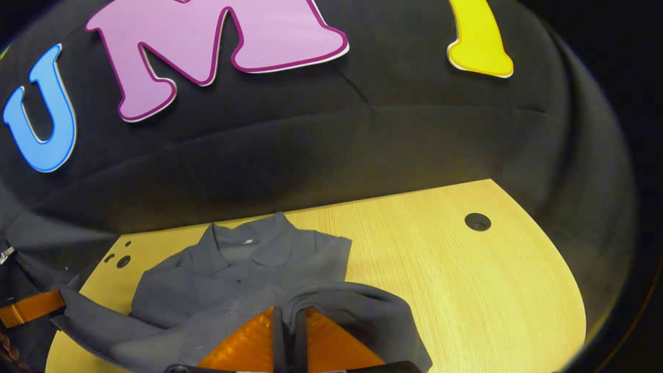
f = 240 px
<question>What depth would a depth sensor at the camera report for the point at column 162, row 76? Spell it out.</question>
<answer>Twenty-two centimetres.</answer>
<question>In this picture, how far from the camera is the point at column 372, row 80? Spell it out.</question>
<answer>Twenty-nine centimetres.</answer>
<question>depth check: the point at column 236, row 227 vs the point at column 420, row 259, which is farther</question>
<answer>The point at column 236, row 227.</answer>
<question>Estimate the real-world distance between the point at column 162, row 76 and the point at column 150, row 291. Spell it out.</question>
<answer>Forty-one centimetres.</answer>
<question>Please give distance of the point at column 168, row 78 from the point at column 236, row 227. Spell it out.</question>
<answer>Thirty-five centimetres.</answer>
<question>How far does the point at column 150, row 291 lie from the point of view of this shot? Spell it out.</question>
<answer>Twenty-eight centimetres.</answer>
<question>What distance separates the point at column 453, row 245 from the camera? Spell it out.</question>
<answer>Thirty-four centimetres.</answer>
